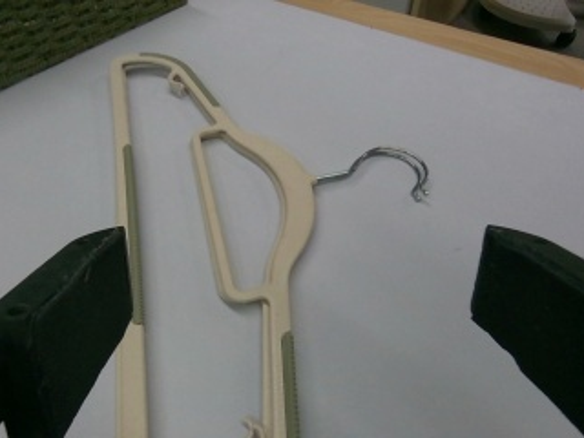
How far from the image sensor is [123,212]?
0.256 m

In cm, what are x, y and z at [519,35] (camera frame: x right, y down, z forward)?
(90.9, -73.8, 164.8)

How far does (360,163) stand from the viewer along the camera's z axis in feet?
0.953

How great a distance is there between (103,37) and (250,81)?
186 mm

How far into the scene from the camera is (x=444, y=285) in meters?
0.226

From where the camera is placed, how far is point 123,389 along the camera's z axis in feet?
0.611

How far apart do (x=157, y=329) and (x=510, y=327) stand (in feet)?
0.562

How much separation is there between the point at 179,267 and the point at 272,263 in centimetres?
5.6

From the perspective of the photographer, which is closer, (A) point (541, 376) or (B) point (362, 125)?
(A) point (541, 376)

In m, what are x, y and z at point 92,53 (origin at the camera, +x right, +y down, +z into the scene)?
(-0.211, -0.174, 0.403)

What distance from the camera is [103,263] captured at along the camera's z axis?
0.259 feet

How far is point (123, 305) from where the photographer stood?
0.088 meters

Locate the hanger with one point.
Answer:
(263,210)

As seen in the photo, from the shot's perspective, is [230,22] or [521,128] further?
[230,22]

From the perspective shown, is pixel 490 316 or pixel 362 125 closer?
pixel 490 316

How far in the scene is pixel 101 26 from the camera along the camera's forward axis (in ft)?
1.333

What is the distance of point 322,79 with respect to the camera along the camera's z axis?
0.364 metres
